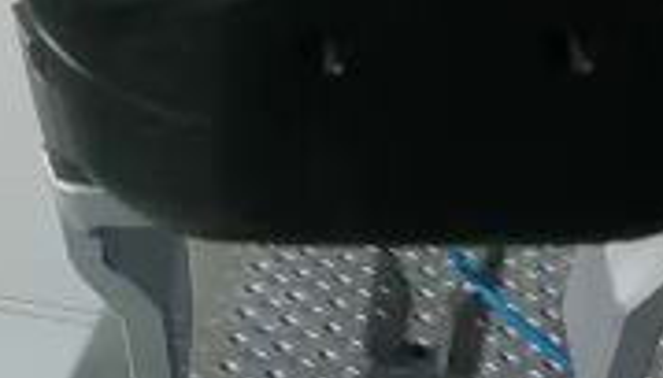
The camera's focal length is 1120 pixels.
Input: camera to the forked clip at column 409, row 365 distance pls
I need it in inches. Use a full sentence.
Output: The z-distance from the camera to the forked clip at column 409, row 365 is 11.4 inches.
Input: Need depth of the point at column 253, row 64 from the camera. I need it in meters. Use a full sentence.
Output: The point at column 253, row 64 has a depth from the camera of 0.082 meters.
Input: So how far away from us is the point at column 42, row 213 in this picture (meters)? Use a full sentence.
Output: The z-distance from the camera to the point at column 42, row 213 is 1.513 meters.
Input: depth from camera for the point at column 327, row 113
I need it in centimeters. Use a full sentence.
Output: The point at column 327, row 113 has a depth from the camera of 8.5 centimeters.
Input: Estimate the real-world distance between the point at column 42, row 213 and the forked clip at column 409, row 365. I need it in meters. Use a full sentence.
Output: The vector from the point at column 42, row 213 to the forked clip at column 409, row 365 has a length of 1.290 meters.
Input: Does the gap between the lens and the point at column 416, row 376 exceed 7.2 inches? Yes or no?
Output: yes
